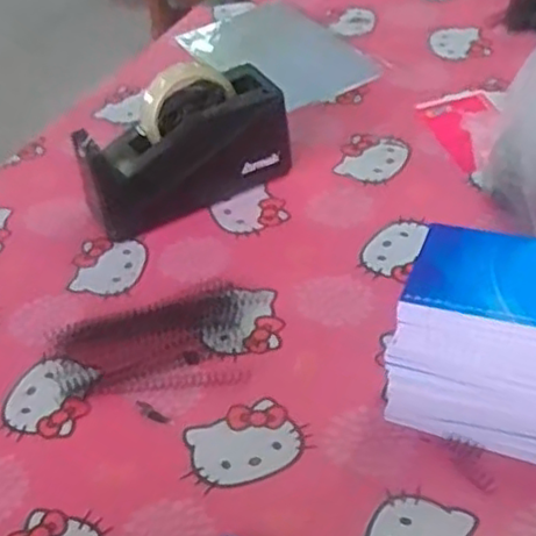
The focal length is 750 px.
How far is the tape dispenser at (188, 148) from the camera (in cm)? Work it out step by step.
Endpoints: (84, 193), (285, 112)
Physical size ≈ 20.8 cm
Size in pixels = √((285 − 84)² + (193 − 112)²) = 217 px
Depth = focal length × physical size / size in pixels = 750 × 20.8 / 217 = 71.9 cm
